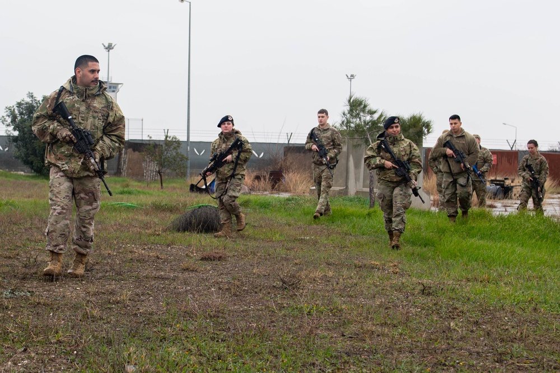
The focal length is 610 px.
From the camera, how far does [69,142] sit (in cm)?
561

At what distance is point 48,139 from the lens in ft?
18.6

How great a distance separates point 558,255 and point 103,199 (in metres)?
10.4

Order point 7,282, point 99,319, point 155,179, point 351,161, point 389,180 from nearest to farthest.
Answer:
point 99,319, point 7,282, point 389,180, point 351,161, point 155,179

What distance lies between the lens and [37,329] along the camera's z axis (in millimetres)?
3742

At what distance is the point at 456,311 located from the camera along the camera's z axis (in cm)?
478

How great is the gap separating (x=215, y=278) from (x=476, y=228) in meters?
5.42

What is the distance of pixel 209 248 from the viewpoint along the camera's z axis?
25.1 feet

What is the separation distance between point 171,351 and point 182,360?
0.50 ft

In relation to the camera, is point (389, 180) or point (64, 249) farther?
point (389, 180)

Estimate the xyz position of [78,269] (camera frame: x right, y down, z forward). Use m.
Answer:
(-1.85, 0.76, 5.63)

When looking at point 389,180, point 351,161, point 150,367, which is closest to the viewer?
point 150,367

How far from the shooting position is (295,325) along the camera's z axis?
4.20 m

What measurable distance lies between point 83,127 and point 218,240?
3.26 m

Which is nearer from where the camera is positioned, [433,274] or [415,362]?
[415,362]

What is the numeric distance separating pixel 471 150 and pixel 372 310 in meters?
6.23

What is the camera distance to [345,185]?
17406 mm

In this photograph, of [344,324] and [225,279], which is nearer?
[344,324]

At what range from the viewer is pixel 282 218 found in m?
11.8

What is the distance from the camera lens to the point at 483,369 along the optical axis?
138 inches

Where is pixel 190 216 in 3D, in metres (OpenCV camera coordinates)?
(-1.40, 0.46, 9.61)

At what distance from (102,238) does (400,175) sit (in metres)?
4.03

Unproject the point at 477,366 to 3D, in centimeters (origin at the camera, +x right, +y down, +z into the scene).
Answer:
(115, 104, 356)
